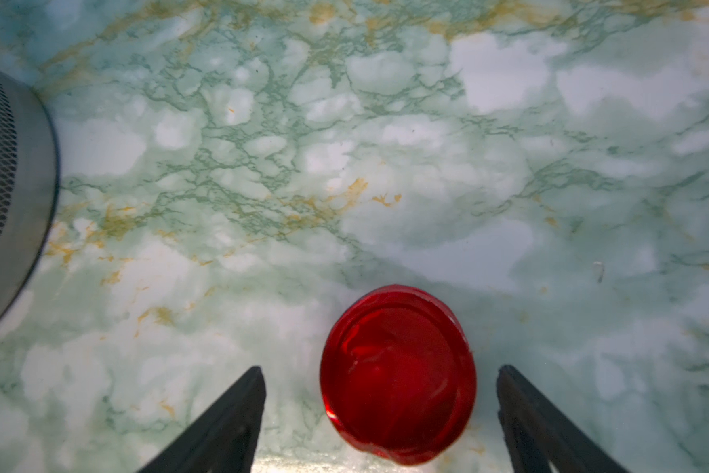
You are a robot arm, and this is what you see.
Prompt: how far r the fingers from the red lid
Use meters. Answer in JSON.
Response: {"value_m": 0.010}

